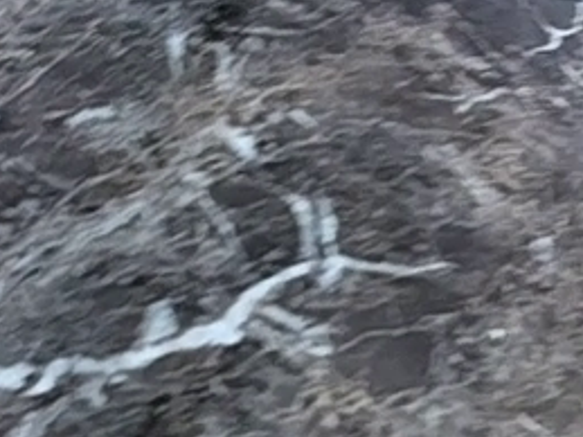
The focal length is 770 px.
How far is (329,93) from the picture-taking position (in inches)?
10.86

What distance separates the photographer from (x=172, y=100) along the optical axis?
9.24 inches

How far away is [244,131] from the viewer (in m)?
0.241

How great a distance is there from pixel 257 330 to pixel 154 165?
56mm

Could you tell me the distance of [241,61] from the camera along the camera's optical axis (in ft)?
0.867

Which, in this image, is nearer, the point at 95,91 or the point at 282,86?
the point at 95,91

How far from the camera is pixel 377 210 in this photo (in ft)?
0.805

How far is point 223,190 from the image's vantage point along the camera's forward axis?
22.1cm

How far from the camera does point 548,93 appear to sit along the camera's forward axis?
36.2 centimetres

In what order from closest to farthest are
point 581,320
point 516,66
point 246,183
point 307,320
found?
point 307,320
point 246,183
point 581,320
point 516,66

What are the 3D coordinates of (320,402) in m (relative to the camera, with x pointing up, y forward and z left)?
(-0.046, 0.189, -0.007)

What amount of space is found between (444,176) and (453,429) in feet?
0.340

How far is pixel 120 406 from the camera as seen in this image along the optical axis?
0.164 meters

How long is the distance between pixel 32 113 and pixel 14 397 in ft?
0.282

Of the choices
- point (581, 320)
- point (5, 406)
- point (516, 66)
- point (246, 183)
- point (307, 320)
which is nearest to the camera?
point (5, 406)

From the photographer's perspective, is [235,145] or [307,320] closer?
[307,320]

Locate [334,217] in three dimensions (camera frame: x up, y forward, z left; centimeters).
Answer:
(0.0, 23.4, -1.3)

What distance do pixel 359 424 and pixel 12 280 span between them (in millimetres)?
91

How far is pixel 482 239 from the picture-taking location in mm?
262

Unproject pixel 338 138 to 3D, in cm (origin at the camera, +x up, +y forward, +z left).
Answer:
(2.7, 26.0, -1.6)

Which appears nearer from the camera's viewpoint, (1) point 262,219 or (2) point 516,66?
(1) point 262,219

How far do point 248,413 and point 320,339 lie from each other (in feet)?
0.109

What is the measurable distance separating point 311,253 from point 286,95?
0.068 meters
